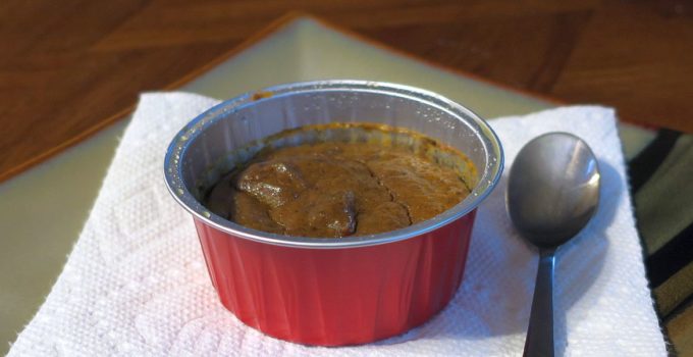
- Determine the physical width of the red ramekin at (344, 264). Tell me briefly.
- Somewhere near 74 mm.
- Next, the distance between the red ramekin at (344, 264) and the cracked custard top at (340, 188). Tell me briefly.
- About 33 mm.
- What's the real length of the cracked custard top at (340, 188), longest dimension? Tell me briefly.
- Estimated 70 mm.
- What's the camera's distance to the cracked custard top at (340, 188)? Tell me briefly.
- The depth is 286 mm.
- What depth would a depth sensor at the camera report for the red ramekin at (344, 264)? Tell me briefly.
- Maybe 259 mm.
